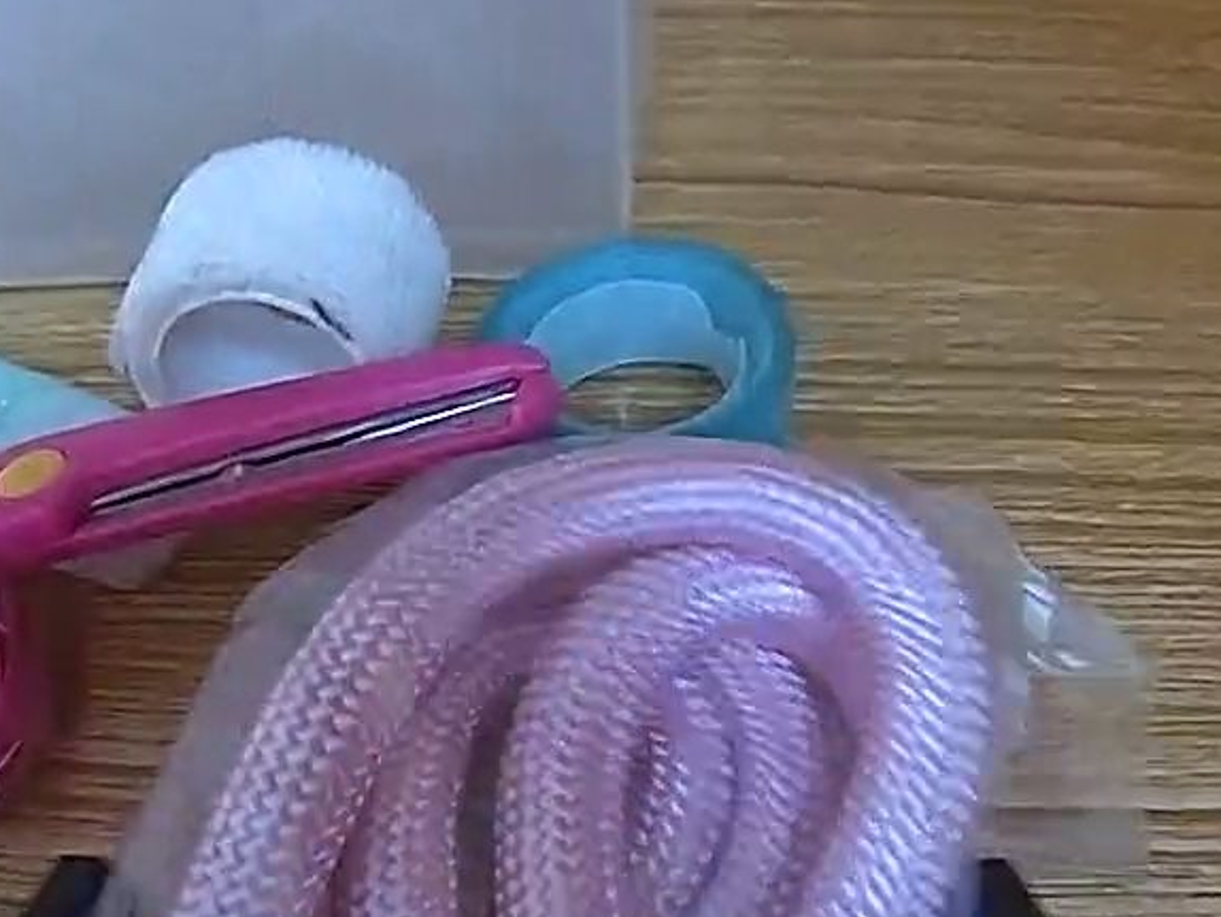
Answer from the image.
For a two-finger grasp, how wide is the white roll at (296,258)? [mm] 39 mm, roughly.
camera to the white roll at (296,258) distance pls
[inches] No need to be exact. It's roughly 6 in from the lens.
